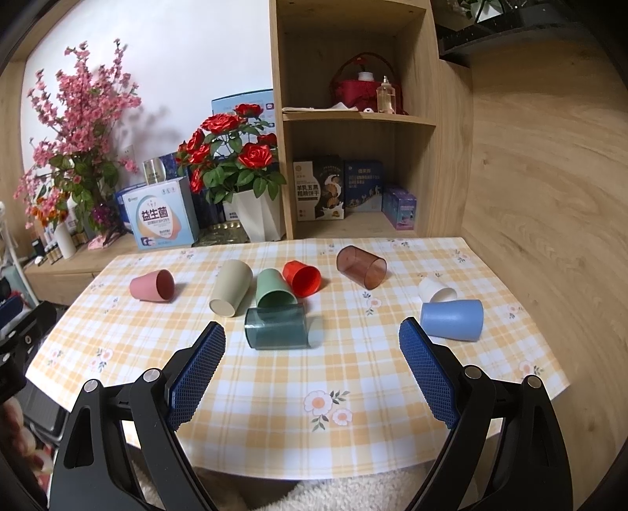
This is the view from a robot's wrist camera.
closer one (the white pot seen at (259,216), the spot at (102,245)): The white pot seen at (259,216)
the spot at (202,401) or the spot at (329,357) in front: The spot at (202,401)
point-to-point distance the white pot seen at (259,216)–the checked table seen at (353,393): 52.7cm
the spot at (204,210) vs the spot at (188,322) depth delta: 43.7cm
